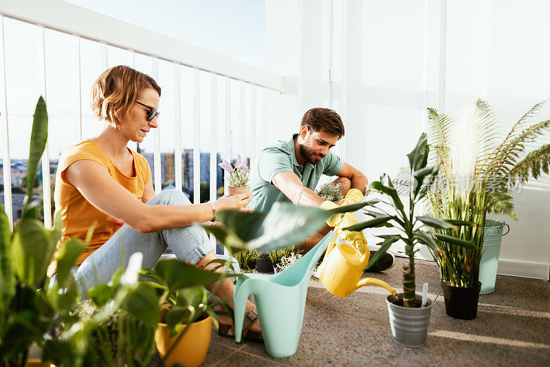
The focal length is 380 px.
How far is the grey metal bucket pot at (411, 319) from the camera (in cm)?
128.7
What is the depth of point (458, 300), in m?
1.57
